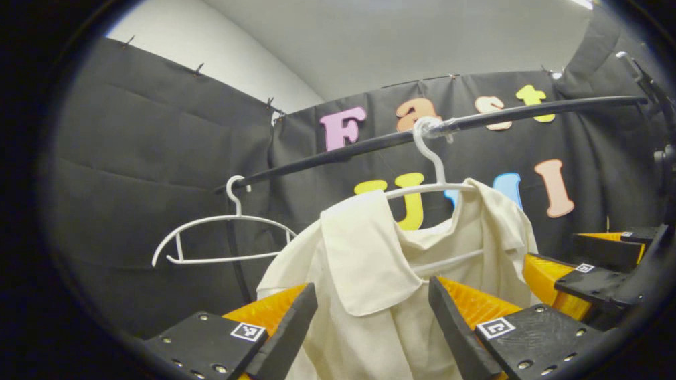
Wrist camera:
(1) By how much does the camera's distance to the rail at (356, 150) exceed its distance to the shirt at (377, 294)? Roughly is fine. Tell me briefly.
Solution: Roughly 0.17 m farther from the camera.
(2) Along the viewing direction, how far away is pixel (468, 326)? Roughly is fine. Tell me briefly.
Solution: About 0.07 m.
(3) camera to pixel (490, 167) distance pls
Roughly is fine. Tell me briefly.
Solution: It's 0.70 m away.
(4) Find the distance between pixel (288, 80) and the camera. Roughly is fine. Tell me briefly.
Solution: Estimated at 2.03 m.
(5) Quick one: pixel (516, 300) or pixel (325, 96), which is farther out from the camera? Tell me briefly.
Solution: Looks like pixel (325, 96).
